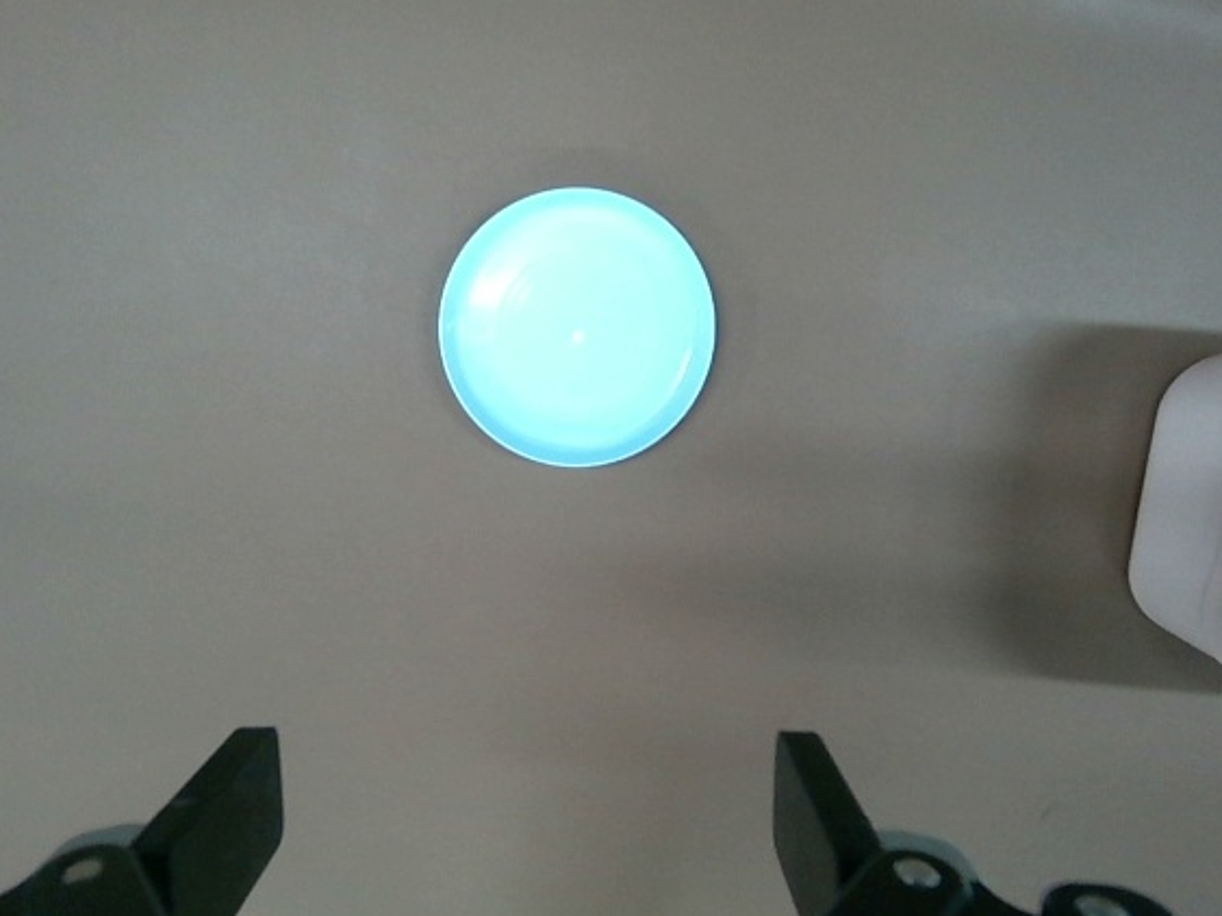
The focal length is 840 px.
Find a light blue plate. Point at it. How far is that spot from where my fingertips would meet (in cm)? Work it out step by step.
Where the fingertips would meet: at (527, 778), depth ≈ 16.4 cm
Light blue plate: at (576, 315), depth ≈ 57.6 cm
Ahead = object depth - fingertip depth = 57.6 - 16.4 = 41.2 cm
Right of the fingertips ≈ 0.8 cm
Down from the fingertips ≈ -16.1 cm
Distance = √(ahead² + right² + down²) = √(41.2² + 0.8² + (-16.1)²) = 44.2 cm
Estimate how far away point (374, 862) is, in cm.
64.0
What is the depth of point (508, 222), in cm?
56.3
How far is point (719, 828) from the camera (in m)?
0.633
